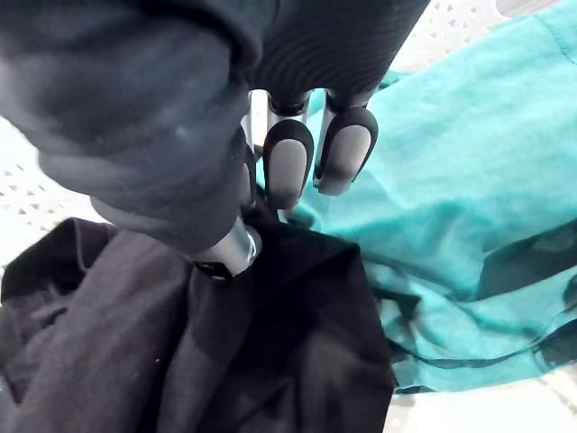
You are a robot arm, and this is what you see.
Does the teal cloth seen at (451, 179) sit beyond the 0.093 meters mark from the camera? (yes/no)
yes
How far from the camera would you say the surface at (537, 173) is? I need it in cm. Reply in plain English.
Looking through the camera, the surface at (537, 173) is about 12.6 centimeters away.
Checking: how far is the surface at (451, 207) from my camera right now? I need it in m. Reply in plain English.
From the lens, the surface at (451, 207) is about 0.137 meters away.
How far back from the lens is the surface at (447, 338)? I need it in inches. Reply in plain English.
The surface at (447, 338) appears at a camera distance of 5.5 inches.
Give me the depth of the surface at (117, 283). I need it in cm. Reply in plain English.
From where the picture was taken, the surface at (117, 283) is about 10.9 centimeters away.
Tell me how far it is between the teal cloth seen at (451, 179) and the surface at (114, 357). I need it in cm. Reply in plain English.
The distance of the teal cloth seen at (451, 179) from the surface at (114, 357) is about 16.5 centimeters.
